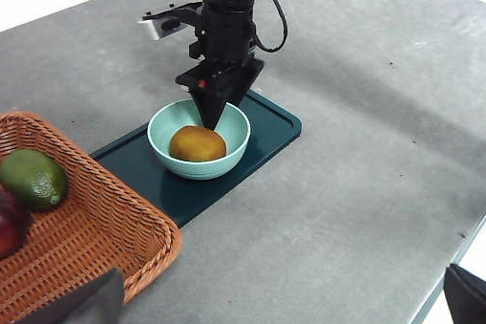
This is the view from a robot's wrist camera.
Distance from the claw tips to the brown wicker basket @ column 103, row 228 is estimated at 39.7cm.
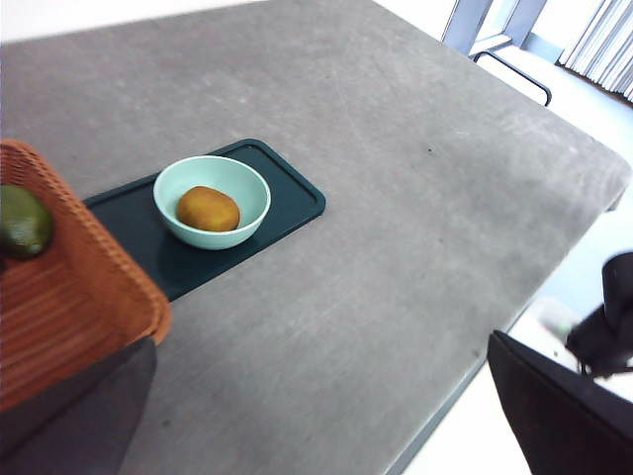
Distance from the claw tips to the black tray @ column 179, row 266 is estimated at 38.8cm.
